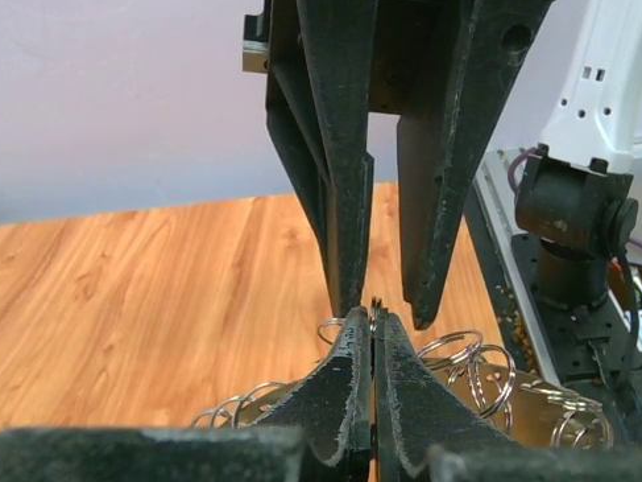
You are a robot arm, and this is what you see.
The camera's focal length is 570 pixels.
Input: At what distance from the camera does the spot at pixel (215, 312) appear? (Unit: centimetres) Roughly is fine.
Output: 59 centimetres
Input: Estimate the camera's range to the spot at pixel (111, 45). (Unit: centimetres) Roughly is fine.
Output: 73 centimetres
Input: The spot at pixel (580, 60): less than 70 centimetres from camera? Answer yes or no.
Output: yes
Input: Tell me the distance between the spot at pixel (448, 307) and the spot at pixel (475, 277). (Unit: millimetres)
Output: 51 millimetres
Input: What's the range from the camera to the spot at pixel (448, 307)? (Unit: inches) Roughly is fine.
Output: 21 inches
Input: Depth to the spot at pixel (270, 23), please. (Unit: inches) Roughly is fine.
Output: 6 inches
